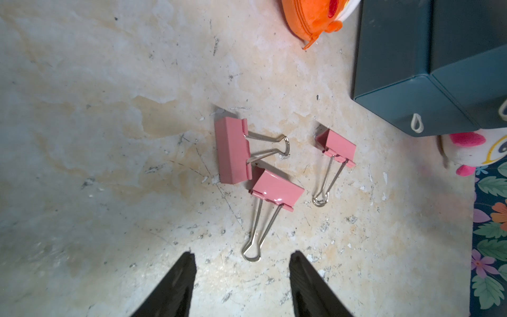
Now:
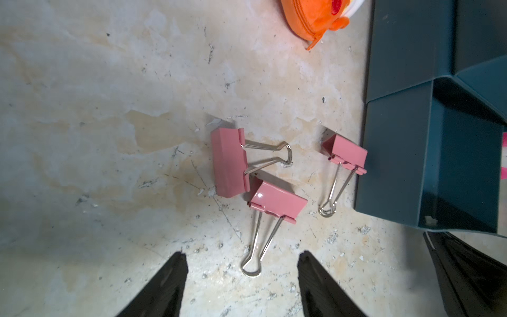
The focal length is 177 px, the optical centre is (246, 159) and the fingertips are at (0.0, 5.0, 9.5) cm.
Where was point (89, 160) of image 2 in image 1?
[95, 143]
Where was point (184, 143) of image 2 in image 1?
[190, 131]
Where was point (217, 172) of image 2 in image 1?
[221, 161]
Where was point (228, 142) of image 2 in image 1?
[233, 131]
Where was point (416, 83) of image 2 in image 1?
[397, 80]
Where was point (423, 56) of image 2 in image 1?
[405, 57]
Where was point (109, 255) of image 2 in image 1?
[115, 240]
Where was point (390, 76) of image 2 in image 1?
[376, 76]
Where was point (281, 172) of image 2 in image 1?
[279, 163]
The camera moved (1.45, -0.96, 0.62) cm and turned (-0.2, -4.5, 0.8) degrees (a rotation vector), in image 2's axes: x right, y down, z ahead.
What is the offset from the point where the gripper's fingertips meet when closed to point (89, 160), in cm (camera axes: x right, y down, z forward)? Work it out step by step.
Match in image 1: (95, 143)
Lens distortion: small
With the camera's turn undone = (95, 143) rotated by (0.2, 4.5, -0.8) degrees = (117, 145)
Parallax in x = 117 - 89 = 28 px
Pixels from centre = 117 - 246 = -129 px
Depth = (focal length * move right - pixels from centre * move ahead) / parallax = (177 * 1.45 - (-129) * 0.62) / 28 = (256.65 - (-79.98)) / 28 = 336.63 / 28 = 12.0 cm
Right of the camera = (x - centre x) * depth / focal length = (89 - 246) * 12.0 / 177 = -10.6 cm
Down from the camera = (y - centre y) * depth / focal length = (160 - 159) * 12.0 / 177 = 0.1 cm
Offset = (right, down, depth) - fingertips = (-10.6, 0.1, 12.0) - (0.0, 5.0, 9.5) = (-10.6, -4.9, 2.5) cm
Would closing now pinch that exact spot? no
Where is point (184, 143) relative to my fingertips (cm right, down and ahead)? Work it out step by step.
Match in image 1: (190, 131)
Lens distortion: small
With the camera's turn undone = (190, 131) rotated by (0.2, 4.5, -0.8) degrees = (205, 132)
Parallax in x = 205 - 184 = 21 px
Pixels from centre = 205 - 246 = -41 px
Depth = (focal length * move right - pixels from centre * move ahead) / parallax = (177 * 1.45 - (-41) * 0.62) / 21 = (256.65 - (-25.42)) / 21 = 282.07 / 21 = 13.4 cm
Right of the camera = (x - centre x) * depth / focal length = (184 - 246) * 13.4 / 177 = -4.7 cm
Down from the camera = (y - centre y) * depth / focal length = (143 - 159) * 13.4 / 177 = -1.2 cm
Offset = (right, down, depth) - fingertips = (-4.7, -1.2, 13.4) - (0.0, 5.0, 9.5) = (-4.7, -6.2, 3.9) cm
Would closing now pinch that exact spot? no
